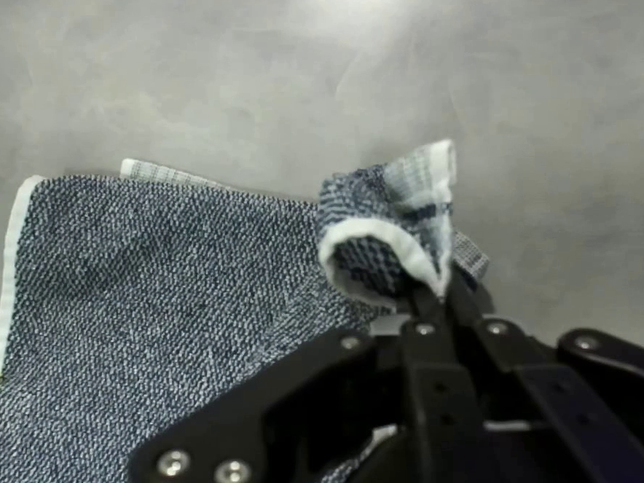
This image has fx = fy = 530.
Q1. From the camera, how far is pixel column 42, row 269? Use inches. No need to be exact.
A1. Around 12 in.

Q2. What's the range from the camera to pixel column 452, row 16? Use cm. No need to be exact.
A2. Maybe 32 cm.

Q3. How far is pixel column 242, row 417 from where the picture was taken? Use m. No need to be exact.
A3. Its depth is about 0.10 m.

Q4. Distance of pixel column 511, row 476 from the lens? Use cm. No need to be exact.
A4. Close to 8 cm.

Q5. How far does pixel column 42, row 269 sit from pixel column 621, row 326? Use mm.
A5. Roughly 315 mm in a straight line.

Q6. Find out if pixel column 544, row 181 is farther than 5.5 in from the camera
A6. yep

